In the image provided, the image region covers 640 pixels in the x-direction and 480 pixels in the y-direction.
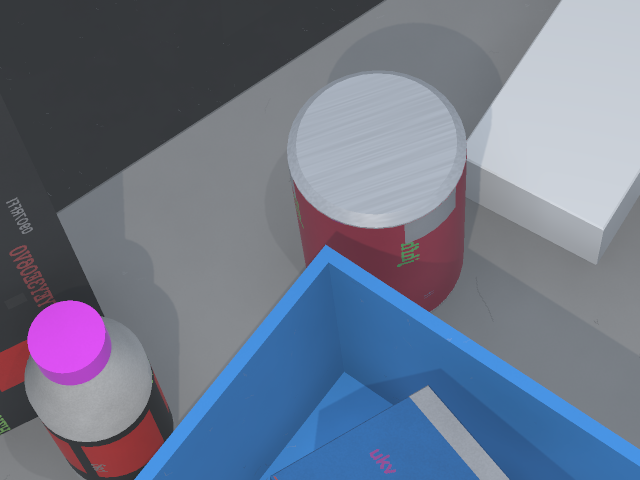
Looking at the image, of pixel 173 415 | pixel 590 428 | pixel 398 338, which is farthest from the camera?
pixel 173 415

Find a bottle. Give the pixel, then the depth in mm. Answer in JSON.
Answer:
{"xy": [95, 392], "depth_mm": 634}

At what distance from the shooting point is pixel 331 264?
2.079 ft

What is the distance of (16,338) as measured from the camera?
670 millimetres

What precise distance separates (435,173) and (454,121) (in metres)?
0.026

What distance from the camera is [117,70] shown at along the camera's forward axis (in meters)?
1.636

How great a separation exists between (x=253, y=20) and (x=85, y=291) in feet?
3.337

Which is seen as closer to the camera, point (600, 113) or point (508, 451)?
point (508, 451)

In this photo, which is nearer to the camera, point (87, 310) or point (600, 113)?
point (87, 310)

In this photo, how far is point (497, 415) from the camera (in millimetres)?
648

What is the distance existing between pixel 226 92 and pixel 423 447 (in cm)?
105.2

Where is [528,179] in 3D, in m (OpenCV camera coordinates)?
(0.094, -0.027, 0.736)

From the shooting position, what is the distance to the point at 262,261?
30.28 inches

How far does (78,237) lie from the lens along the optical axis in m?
0.781

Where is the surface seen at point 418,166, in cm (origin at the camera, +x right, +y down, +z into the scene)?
(4.0, -3.0, 66.1)

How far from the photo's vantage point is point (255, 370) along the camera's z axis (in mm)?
631

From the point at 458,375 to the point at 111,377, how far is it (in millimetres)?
136

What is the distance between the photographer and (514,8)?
821 millimetres
